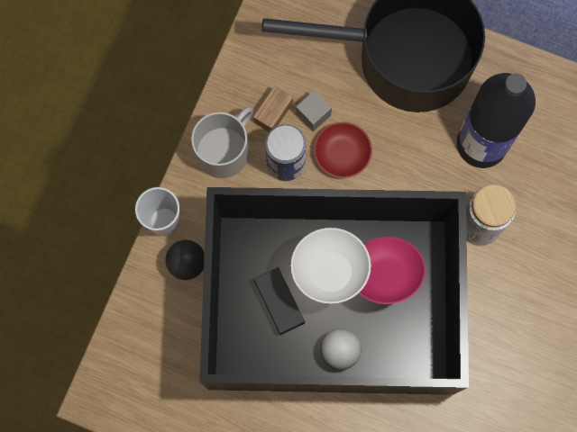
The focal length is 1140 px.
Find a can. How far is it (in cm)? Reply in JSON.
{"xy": [285, 152], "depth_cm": 182.0}
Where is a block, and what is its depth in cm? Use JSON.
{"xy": [273, 109], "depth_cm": 192.7}
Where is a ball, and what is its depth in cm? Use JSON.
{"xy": [341, 349], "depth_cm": 180.3}
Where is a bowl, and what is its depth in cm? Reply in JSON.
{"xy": [331, 265], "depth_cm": 180.7}
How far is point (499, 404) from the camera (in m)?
1.85
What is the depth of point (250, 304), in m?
1.89
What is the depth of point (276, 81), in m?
1.98
